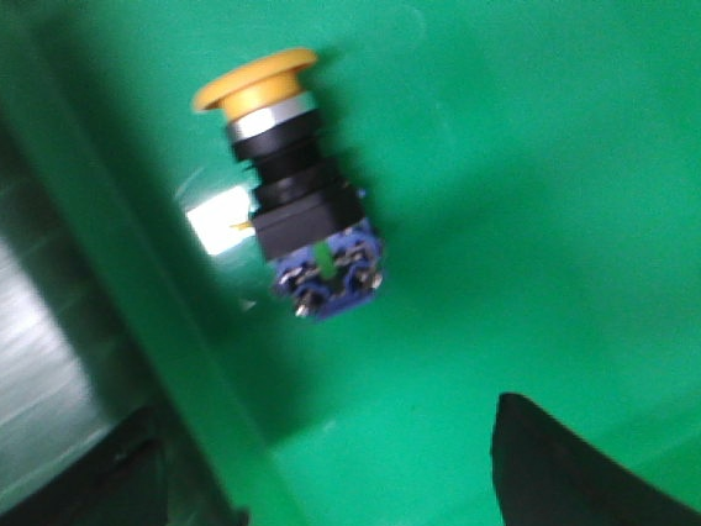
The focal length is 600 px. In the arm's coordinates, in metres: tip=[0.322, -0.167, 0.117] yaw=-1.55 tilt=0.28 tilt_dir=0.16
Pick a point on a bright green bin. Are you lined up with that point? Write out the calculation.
Bright green bin: pixel (511, 222)
Spot straight below the gripper: (342, 345)
Offset right in the image ≈ 0.062 m
Offset up in the image ≈ 0.043 m
Image right, in the arm's axes = (cos(yaw), sin(yaw)) = (cos(-1.55), sin(-1.55)) = (0.021, -1.000)
Image up, in the arm's axes = (-sin(yaw), cos(yaw)) = (1.000, 0.021)
Move = offset right * image right + offset up * image up = 0.062 * (0.021, -1.000) + 0.043 * (1.000, 0.021) = (0.044, -0.061) m
Target = tip + move = (0.322, -0.167) + (0.044, -0.061) = (0.366, -0.228) m
Distance to move = sqrt(0.044^2 + (-0.061)^2) = 0.075 m
Lined up (within 0.02 m)? 0.075 >= 0.02, so no
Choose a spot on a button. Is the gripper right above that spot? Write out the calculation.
Button: pixel (289, 196)
Spot straight below the gripper: (342, 345)
Offset right in the image ≈ -0.014 m
Offset up in the image ≈ 0.052 m
Image right, in the arm's axes = (cos(yaw), sin(yaw)) = (cos(-1.55), sin(-1.55)) = (0.021, -1.000)
Image up, in the arm's axes = (-sin(yaw), cos(yaw)) = (1.000, 0.021)
Move = offset right * image right + offset up * image up = -0.014 * (0.021, -1.000) + 0.052 * (1.000, 0.021) = (0.052, 0.015) m
Target = tip + move = (0.322, -0.167) + (0.052, 0.015) = (0.374, -0.152) m
Distance to move = sqrt(0.052^2 + 0.015^2) = 0.054 m
Lined up (within 0.02 m)? 0.054 >= 0.02, so no
